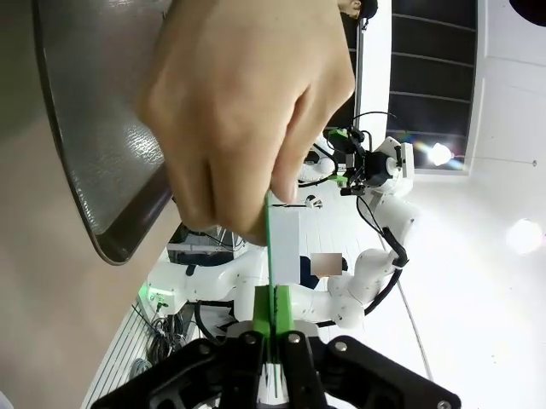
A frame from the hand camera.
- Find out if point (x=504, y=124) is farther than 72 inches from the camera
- Yep.
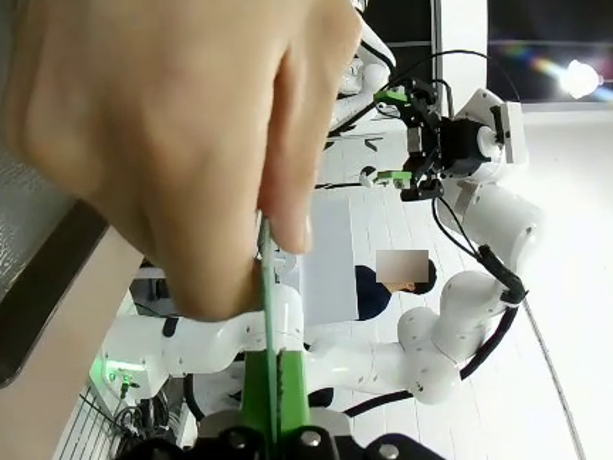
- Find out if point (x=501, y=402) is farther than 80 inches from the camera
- Yep.
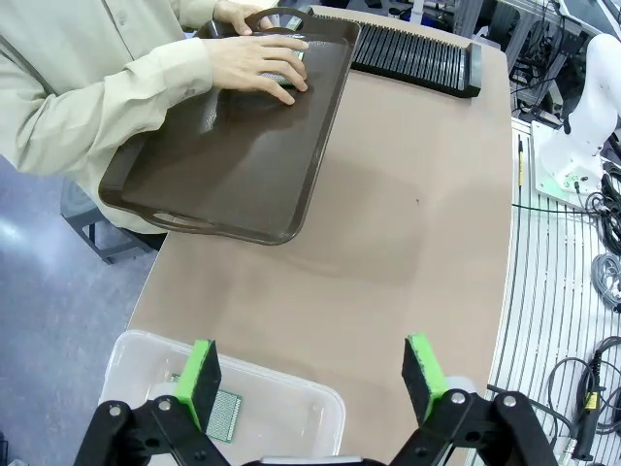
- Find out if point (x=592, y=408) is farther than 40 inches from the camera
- Nope.
